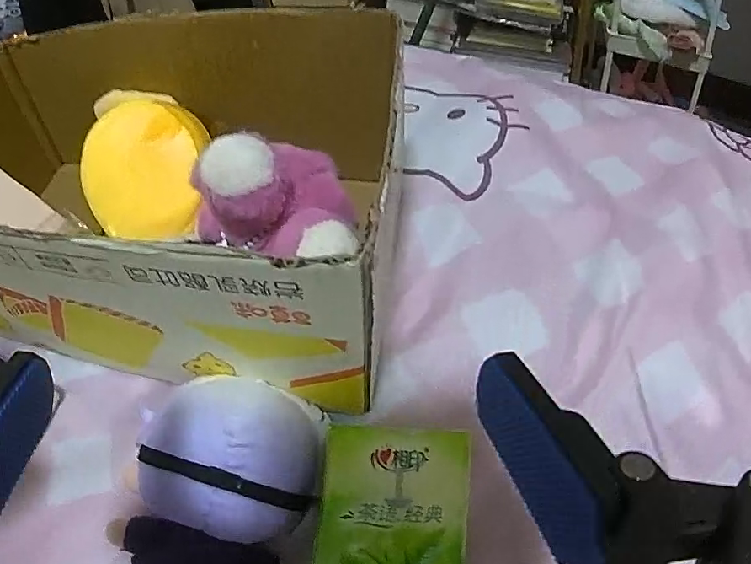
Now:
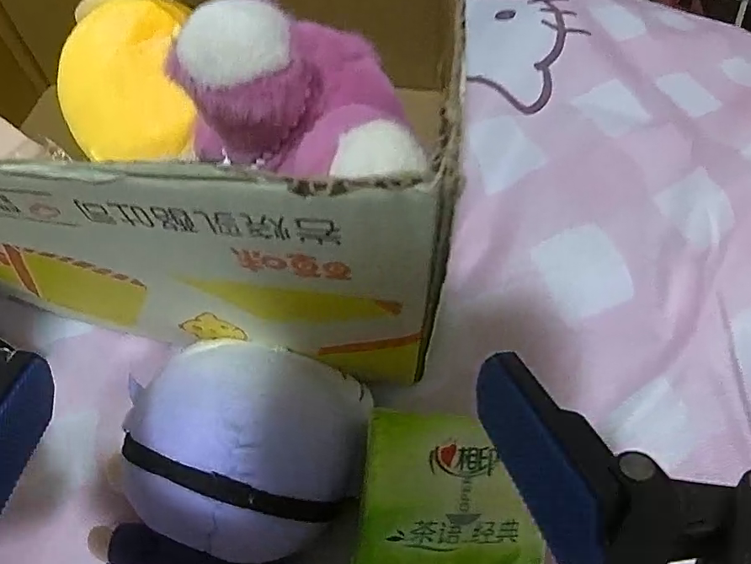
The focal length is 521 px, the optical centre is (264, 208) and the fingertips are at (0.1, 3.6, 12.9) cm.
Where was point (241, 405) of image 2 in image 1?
[234, 417]
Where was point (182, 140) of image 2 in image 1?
[185, 221]
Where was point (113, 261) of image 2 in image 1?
[140, 311]
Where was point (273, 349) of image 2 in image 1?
[255, 381]
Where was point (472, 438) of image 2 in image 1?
[405, 444]
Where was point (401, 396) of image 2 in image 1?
[352, 421]
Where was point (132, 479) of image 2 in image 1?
[145, 478]
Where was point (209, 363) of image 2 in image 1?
[207, 389]
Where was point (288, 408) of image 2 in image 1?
[269, 420]
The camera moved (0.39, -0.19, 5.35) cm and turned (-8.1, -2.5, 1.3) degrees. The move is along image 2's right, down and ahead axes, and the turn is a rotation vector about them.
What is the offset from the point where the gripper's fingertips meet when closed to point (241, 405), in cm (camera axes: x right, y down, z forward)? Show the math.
Same point in image 1: (234, 417)
Lens distortion: too large to triangulate
Depth by eye ~ 12.7 cm
Right of the camera ~ -0.6 cm
Down from the camera ~ 5.0 cm
Offset = (right, down, depth) - fingertips = (-0.6, 5.0, 12.7) - (0.1, 3.6, 12.9) = (-0.7, 1.4, -0.2) cm
Between the fingers? maybe
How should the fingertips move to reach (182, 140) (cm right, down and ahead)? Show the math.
Same point in image 1: (185, 221)
Lens distortion: small
Corrected for the turn = (185, 221) rotated by (8.1, 2.5, -1.3) degrees = (207, 149)
Disparity in x = 207 - 182 = 25 px
Pixels from centre = 207 - 264 = -57 px
Depth = (focal length * move right - pixels from centre * move ahead) / disparity = (521 * 0.39 - (-57) * 5.35) / 25 = (203.19 - (-304.95)) / 25 = 508.14 / 25 = 20.3 cm
Right of the camera = (x - centre x) * depth / focal length = (182 - 264) * 20.3 / 521 = -3.2 cm
Down from the camera = (y - centre y) * depth / focal length = (140 - 208) * 20.3 / 521 = -2.6 cm
Offset = (right, down, depth) - fingertips = (-3.2, -2.6, 20.3) - (0.1, 3.6, 12.9) = (-3.3, -6.2, 7.4) cm
Between the fingers? no
